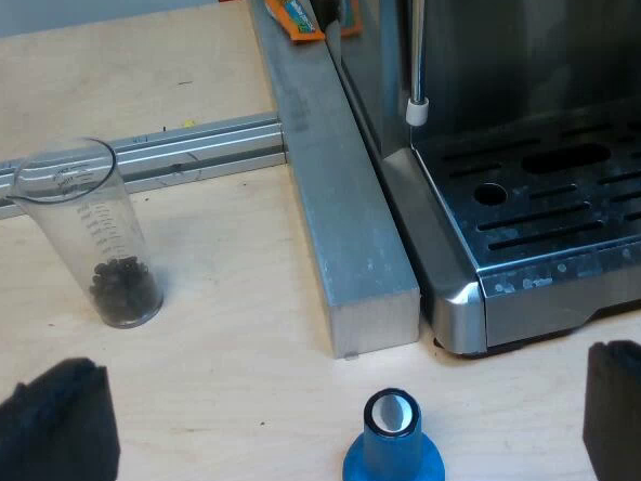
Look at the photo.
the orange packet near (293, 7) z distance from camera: 54.5 centimeters
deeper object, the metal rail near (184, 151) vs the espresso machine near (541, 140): the metal rail
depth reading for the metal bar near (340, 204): 40.0 centimeters
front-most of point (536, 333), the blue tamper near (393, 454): the blue tamper near (393, 454)
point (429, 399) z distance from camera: 36.2 centimeters
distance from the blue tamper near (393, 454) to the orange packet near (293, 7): 39.0 centimeters
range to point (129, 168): 48.3 centimeters
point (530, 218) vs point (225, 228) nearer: point (530, 218)
